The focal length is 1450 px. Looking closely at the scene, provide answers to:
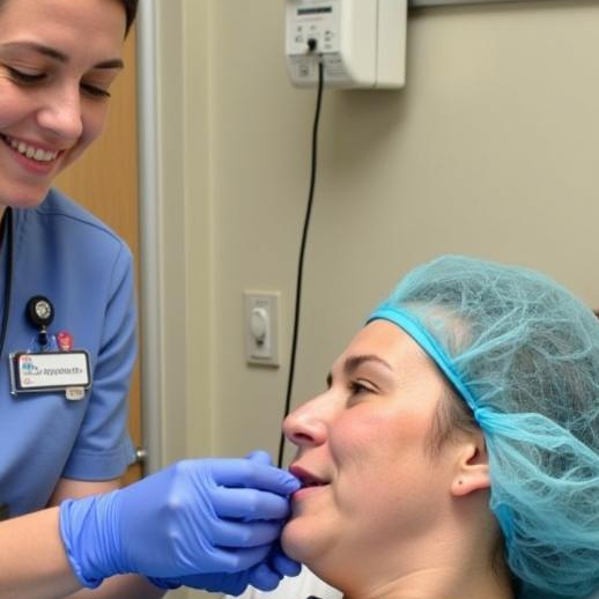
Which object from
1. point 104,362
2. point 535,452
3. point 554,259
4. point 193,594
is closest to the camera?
point 535,452

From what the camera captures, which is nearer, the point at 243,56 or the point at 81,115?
the point at 81,115

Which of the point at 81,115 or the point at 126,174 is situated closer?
the point at 81,115

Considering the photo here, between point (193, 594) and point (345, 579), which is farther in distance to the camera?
point (193, 594)

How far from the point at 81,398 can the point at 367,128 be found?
84 cm

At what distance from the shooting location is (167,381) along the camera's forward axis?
249 centimetres

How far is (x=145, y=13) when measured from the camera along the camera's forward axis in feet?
8.09

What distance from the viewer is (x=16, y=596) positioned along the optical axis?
1271mm

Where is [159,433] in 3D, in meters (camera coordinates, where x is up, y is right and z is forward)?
(-0.23, -0.24, 2.51)

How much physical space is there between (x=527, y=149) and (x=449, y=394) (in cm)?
81

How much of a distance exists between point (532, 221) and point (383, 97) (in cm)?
30

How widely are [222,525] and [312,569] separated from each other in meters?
0.13

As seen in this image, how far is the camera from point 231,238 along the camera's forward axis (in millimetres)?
2447

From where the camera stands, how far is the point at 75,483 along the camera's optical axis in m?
1.61

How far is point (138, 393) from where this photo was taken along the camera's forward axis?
255 cm

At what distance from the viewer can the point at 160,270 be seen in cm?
250

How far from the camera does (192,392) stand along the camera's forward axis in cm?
248

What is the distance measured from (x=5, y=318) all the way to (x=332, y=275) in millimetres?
860

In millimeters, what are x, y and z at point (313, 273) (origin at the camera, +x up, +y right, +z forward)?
(41, 22, 2333)

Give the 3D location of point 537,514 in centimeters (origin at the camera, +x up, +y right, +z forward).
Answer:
(-19, 21, 132)

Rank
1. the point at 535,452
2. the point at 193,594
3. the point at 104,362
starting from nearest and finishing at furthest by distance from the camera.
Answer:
the point at 535,452 → the point at 104,362 → the point at 193,594

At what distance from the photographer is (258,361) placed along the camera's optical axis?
7.96ft

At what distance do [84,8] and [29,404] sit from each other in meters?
0.42
